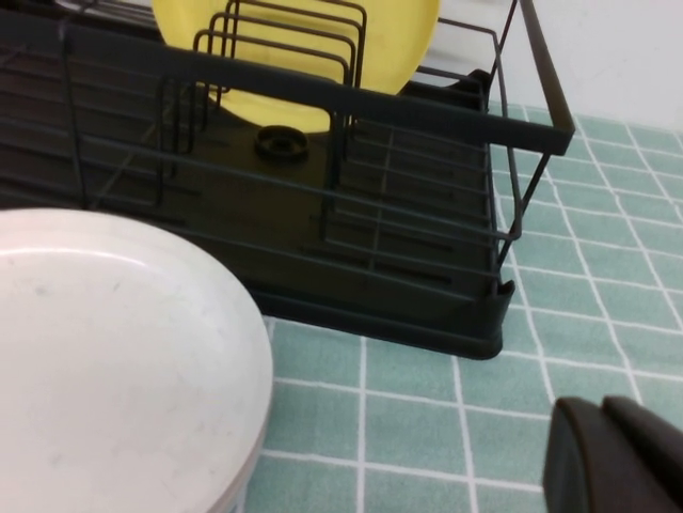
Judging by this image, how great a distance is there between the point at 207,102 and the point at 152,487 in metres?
0.30

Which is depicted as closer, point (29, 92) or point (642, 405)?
point (642, 405)

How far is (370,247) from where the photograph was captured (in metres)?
0.38

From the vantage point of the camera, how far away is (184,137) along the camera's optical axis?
42.7cm

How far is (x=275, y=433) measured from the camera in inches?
11.01

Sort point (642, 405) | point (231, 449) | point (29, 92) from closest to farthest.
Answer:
point (231, 449)
point (642, 405)
point (29, 92)

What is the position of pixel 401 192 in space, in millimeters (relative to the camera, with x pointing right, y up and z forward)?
(45, 47, 425)

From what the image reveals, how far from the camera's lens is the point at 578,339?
13.93 inches

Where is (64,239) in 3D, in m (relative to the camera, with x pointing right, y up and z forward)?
(-0.128, 0.011, 0.309)

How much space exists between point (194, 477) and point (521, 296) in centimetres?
21.6

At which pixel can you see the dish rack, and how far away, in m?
(404, 299), 0.343 m

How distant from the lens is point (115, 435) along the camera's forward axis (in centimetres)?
25.0

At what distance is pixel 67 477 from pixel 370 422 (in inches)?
4.96

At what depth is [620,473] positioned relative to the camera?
0.09 meters

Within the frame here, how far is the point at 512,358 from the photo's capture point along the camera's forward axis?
335 mm

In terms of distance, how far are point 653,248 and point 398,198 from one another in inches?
6.81

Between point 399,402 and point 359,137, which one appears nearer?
point 399,402

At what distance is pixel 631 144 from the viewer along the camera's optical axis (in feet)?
1.75
